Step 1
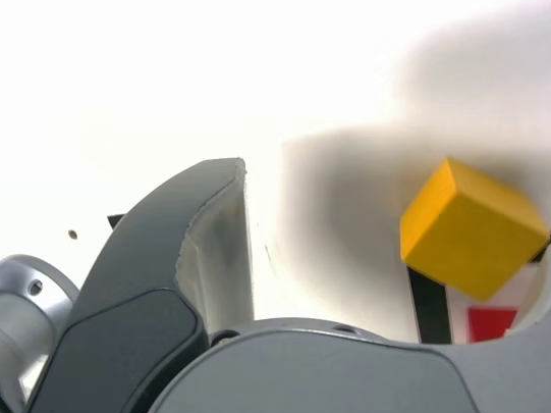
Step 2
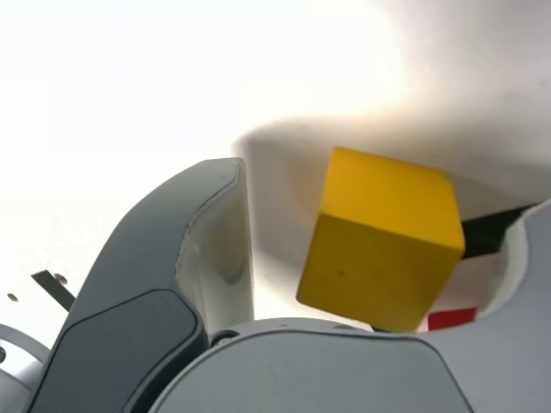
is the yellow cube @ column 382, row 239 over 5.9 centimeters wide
no
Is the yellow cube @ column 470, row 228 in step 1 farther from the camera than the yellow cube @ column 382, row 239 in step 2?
yes
